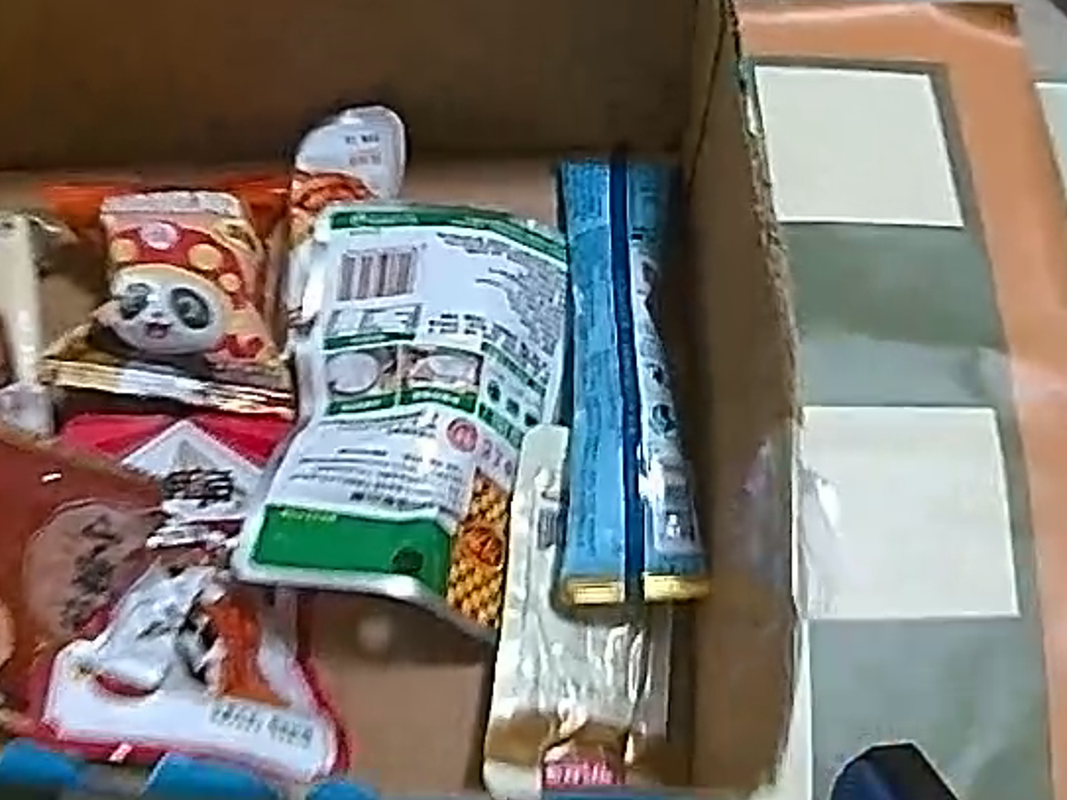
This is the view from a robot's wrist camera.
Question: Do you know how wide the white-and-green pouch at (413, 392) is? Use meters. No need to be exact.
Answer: 0.07 meters

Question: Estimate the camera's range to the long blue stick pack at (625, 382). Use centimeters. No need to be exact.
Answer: 36 centimeters

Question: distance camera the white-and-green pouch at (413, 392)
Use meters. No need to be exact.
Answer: 0.36 meters

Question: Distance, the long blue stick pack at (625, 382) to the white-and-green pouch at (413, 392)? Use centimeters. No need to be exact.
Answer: 6 centimeters

